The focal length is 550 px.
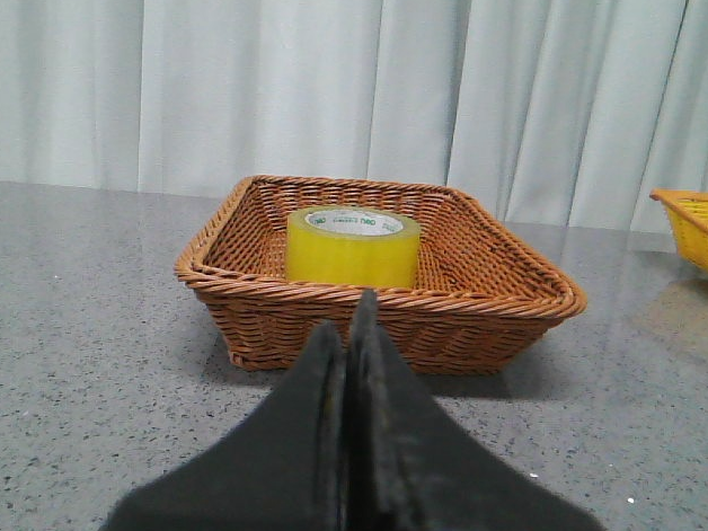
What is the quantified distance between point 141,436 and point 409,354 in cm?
15.5

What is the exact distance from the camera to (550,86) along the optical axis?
2.469 ft

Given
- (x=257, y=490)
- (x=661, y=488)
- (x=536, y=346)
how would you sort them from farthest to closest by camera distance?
(x=536, y=346) > (x=661, y=488) > (x=257, y=490)

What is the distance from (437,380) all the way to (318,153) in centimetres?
48.6

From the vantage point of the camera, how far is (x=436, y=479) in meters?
0.065

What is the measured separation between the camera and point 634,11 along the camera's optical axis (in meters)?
0.719

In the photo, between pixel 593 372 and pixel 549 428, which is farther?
pixel 593 372

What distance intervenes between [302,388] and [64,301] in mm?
387

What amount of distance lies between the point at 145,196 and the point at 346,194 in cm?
31.9

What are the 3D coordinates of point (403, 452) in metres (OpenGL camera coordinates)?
(0.006, -0.023, -0.071)

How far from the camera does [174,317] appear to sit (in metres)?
0.405

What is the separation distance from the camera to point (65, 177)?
2.518 ft

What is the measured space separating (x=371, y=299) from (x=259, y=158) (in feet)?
2.195

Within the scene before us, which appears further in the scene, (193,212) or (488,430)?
(193,212)

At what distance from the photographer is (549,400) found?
0.342 m

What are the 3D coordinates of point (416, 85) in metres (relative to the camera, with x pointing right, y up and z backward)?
(0.085, 0.245, -0.741)

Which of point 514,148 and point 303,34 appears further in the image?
point 514,148

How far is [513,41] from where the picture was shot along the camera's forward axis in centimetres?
72.4

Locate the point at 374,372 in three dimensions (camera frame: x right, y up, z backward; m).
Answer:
(0.004, -0.018, -0.094)

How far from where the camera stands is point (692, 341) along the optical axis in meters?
0.449

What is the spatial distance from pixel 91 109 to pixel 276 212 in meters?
0.330

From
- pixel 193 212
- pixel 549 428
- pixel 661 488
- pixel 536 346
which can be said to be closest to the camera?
pixel 661 488

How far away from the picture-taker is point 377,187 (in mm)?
616
